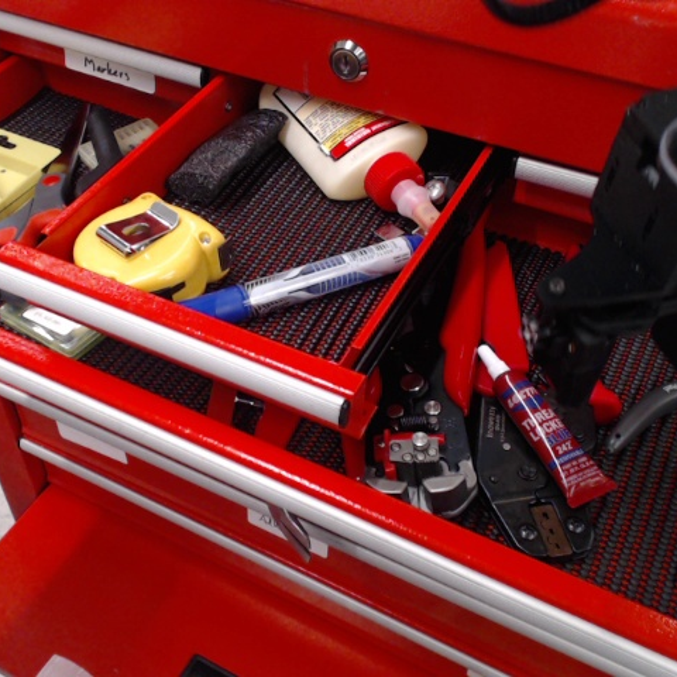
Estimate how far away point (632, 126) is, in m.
0.270
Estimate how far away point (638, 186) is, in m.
0.275
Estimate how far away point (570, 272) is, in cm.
28.3
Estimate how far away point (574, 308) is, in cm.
27.7
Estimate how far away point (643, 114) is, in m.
0.265
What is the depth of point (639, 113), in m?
0.265
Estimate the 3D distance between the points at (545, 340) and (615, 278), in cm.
3.0
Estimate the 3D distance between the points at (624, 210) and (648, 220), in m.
0.013
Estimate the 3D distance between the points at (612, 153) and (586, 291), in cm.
4.7
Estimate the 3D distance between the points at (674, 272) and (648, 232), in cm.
1.6
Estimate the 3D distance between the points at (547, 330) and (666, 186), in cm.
5.9
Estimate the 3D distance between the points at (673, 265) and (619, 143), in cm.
4.4
